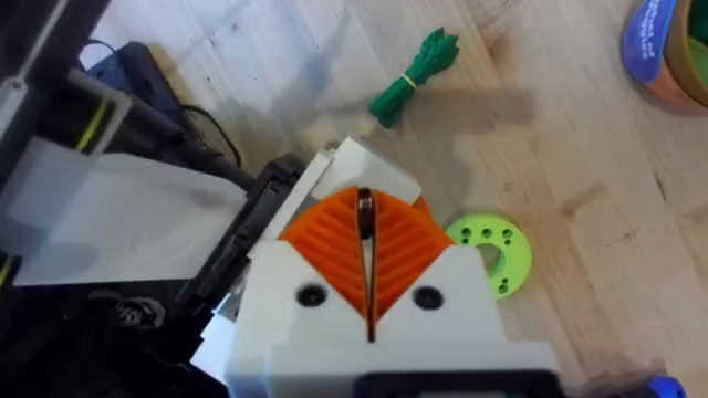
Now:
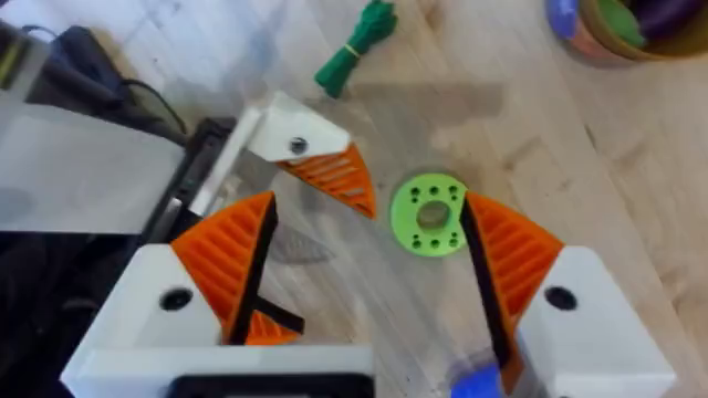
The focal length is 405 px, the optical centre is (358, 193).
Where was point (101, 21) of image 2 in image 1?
[158, 38]
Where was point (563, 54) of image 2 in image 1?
[637, 98]
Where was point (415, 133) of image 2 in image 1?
[469, 170]
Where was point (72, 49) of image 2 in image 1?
[128, 63]
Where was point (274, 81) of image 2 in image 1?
[327, 107]
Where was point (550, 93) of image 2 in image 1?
[619, 138]
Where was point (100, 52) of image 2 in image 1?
[155, 68]
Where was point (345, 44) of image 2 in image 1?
[403, 75]
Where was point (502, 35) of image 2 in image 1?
[571, 74]
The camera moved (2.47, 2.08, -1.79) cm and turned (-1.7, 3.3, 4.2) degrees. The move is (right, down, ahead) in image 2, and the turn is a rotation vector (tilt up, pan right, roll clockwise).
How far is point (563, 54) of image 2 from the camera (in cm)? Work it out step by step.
In image 1: (637, 98)
Lens distortion: small
With the camera's turn undone = (637, 98) rotated by (1.7, -3.3, -4.2) degrees = (598, 70)
Disparity in x = 598 − 563 = 35 px
Pixels from centre = 598 − 358 = 240 px
Depth = (focal length × move right − pixels from centre × move ahead) / disparity = (405 × 2.47 − 240 × (-1.79)) / 35 = (1000.35 − (-429.6)) / 35 = 1429.95 / 35 = 40.9 cm
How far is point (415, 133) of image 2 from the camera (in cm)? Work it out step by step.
In image 1: (469, 170)
Lens distortion: small
With the camera's turn undone = (469, 170) rotated by (1.7, -3.3, -4.2) degrees = (442, 151)
Disparity in x = 442 − 415 = 27 px
Pixels from centre = 442 − 358 = 84 px
Depth = (focal length × move right − pixels from centre × move ahead) / disparity = (405 × 2.47 − 84 × (-1.79)) / 27 = (1000.35 − (-150.36)) / 27 = 1150.71 / 27 = 42.6 cm
